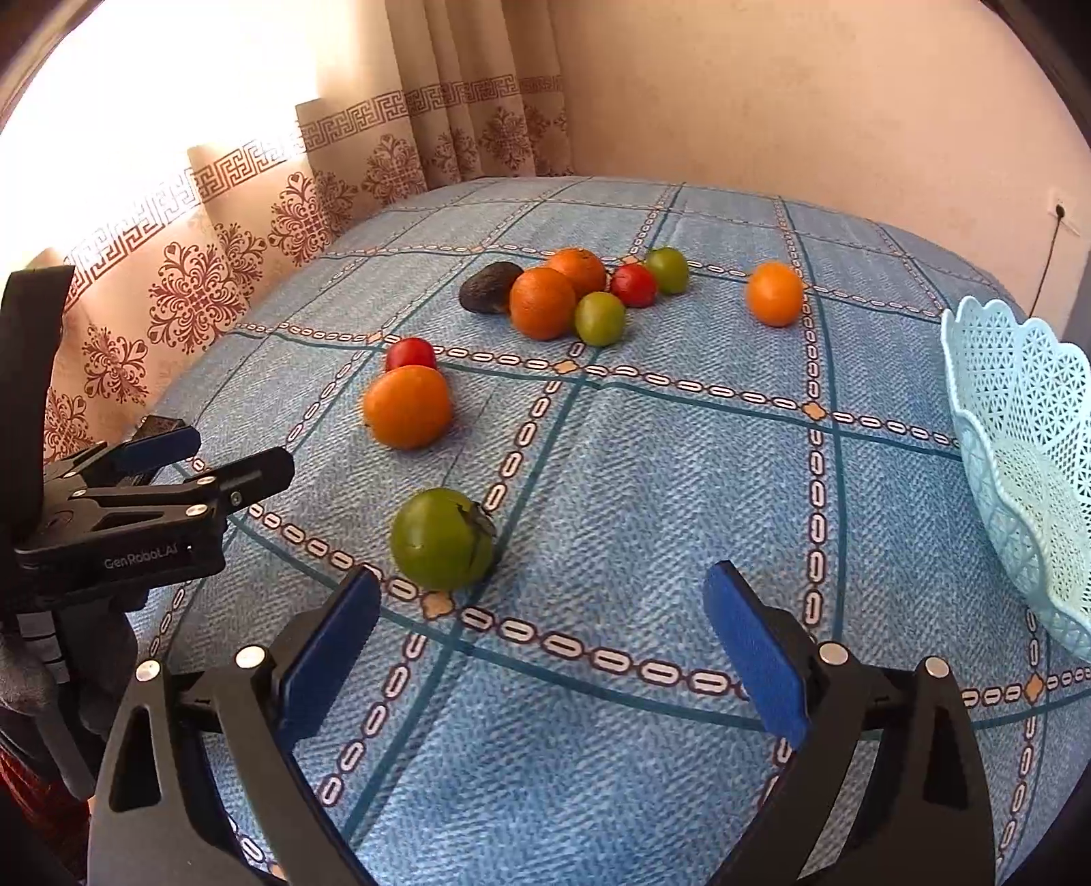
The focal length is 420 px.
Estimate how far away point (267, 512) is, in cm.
17.0
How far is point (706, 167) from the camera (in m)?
0.859
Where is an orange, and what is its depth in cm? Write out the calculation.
Position in the image: (407, 404)
Edge pixels: (396, 368), (417, 448)
Size in pixels = √((417 − 396)² + (448 − 368)²) = 83 px
Actual size ≈ 3.7 cm
Distance = focal length × actual size ÷ size in pixels = 420 × 3.7 ÷ 83 = 18.7 cm
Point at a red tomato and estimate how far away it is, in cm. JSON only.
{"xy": [634, 284], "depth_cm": 22.7}
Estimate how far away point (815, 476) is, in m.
0.146
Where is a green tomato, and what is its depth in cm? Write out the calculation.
Position in the image: (441, 536)
Edge pixels: (398, 511), (486, 570)
Size in pixels = √((486 − 398)² + (570 − 511)²) = 106 px
Actual size ≈ 3.4 cm
Distance = focal length × actual size ÷ size in pixels = 420 × 3.4 ÷ 106 = 13.5 cm
